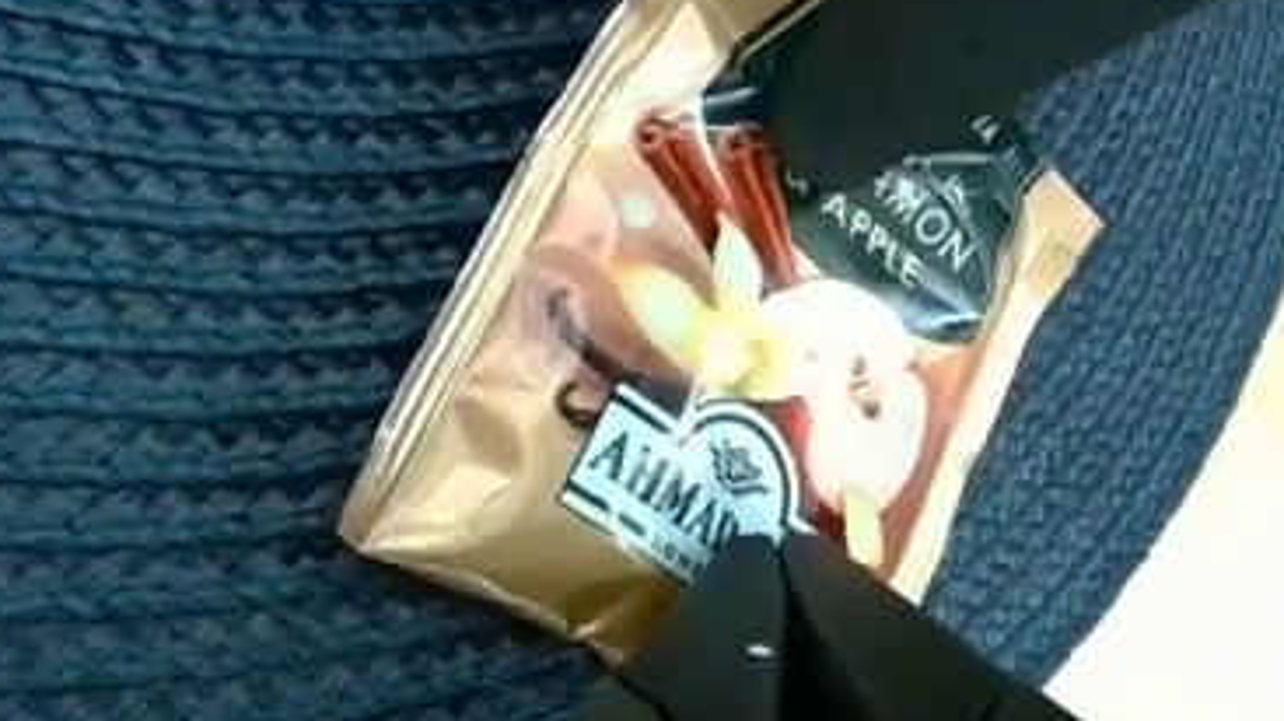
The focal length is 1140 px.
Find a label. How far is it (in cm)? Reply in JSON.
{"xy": [680, 484], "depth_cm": 9.5}
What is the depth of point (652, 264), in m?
0.10
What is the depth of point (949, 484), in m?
0.11
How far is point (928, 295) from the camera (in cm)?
10.7
